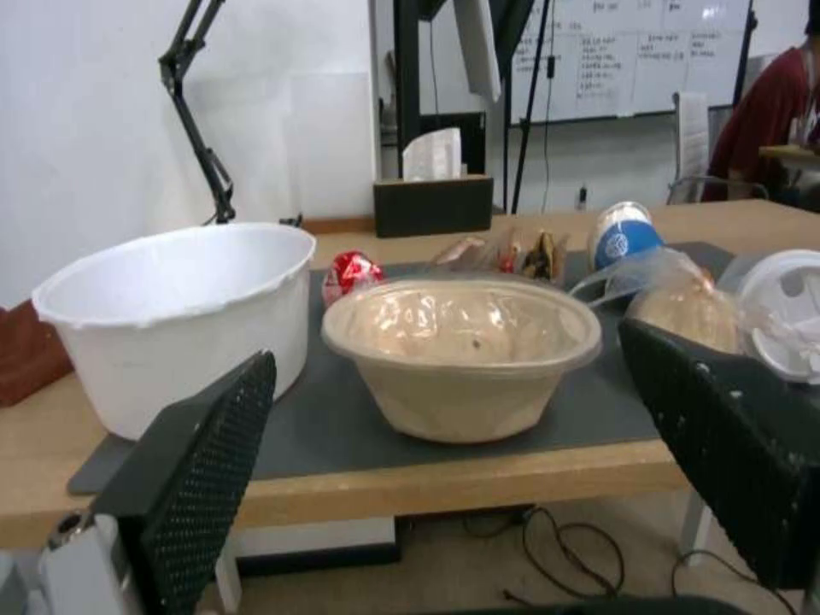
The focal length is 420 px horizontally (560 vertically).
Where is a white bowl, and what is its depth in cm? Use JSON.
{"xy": [519, 340], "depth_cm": 35.8}
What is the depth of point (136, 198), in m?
0.86
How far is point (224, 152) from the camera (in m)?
0.84
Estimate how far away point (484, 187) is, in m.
0.79
